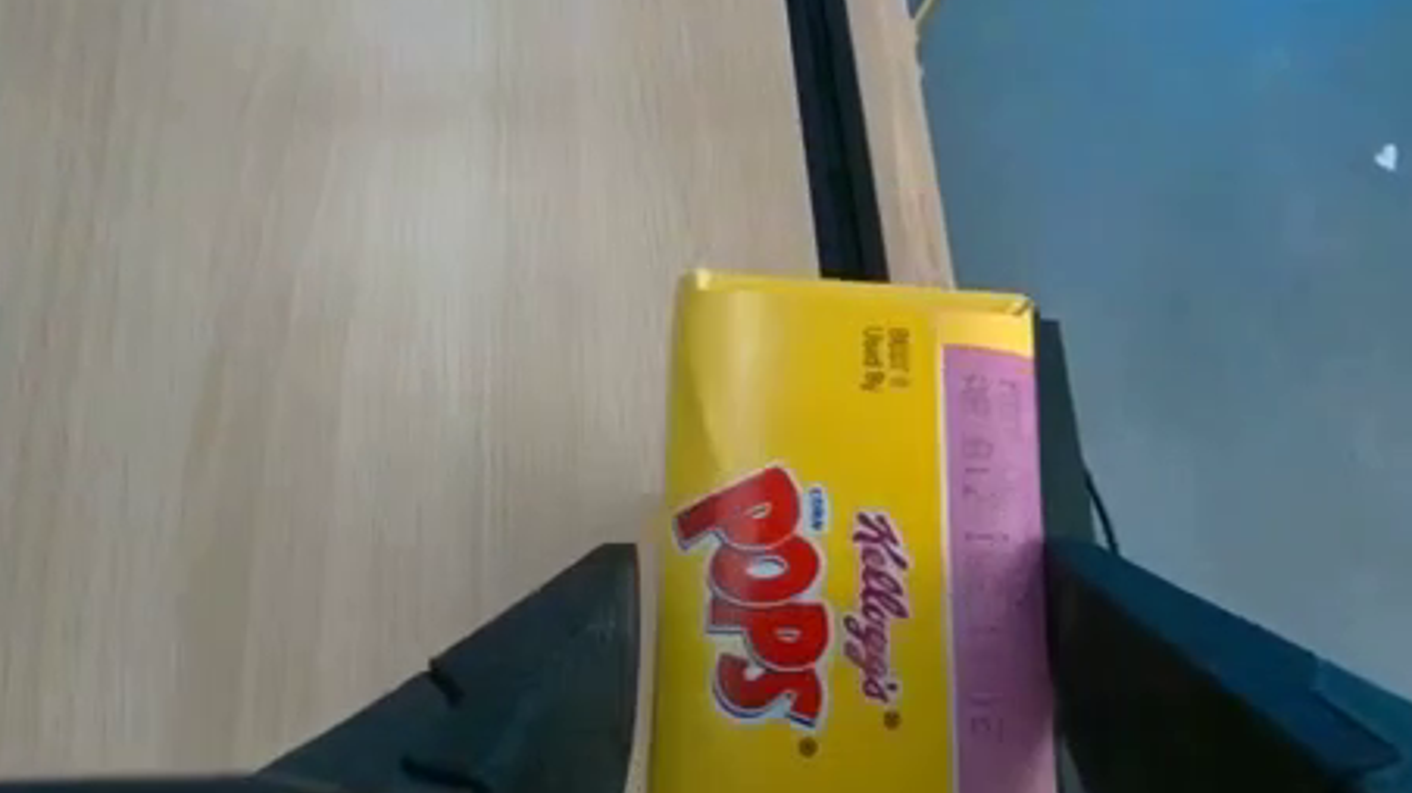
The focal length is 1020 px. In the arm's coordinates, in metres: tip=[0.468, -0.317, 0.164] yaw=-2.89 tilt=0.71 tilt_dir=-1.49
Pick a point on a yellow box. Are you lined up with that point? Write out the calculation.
Yellow box: at (841, 638)
Going straight down, the gripper lands at: (852, 580)
Offset right in the image ≈ -0.003 m
Offset up in the image ≈ -0.007 m
Image right, in the arm's axes = (cos(yaw), sin(yaw)) = (cos(-2.89), sin(-2.89)) = (-0.969, -0.249)
Image up, in the arm's axes = (-sin(yaw), cos(yaw)) = (0.249, -0.969)
Move = offset right × image right + offset up × image up = -0.003 × (-0.969, -0.249) + (-0.007) × (0.249, -0.969) = (0.001, 0.008) m
New position = tip + move = (0.468, -0.317) + (0.001, 0.008) = (0.469, -0.309) m
Distance to move = √(0.001² + 0.008²) = 0.008 m
Lined up (within 0.02 m)? 0.008 < 0.02, so yes
